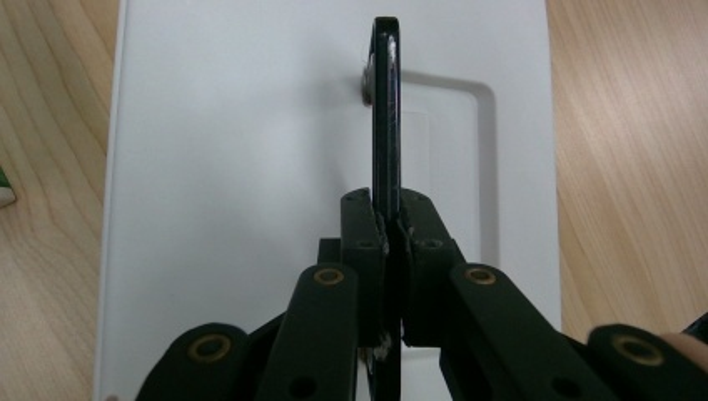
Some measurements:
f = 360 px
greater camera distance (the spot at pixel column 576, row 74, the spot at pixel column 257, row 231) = The spot at pixel column 576, row 74.
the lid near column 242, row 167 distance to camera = 17 cm.
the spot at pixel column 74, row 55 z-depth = 16 cm.
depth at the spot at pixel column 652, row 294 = 22 cm.
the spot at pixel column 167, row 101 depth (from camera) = 16 cm.
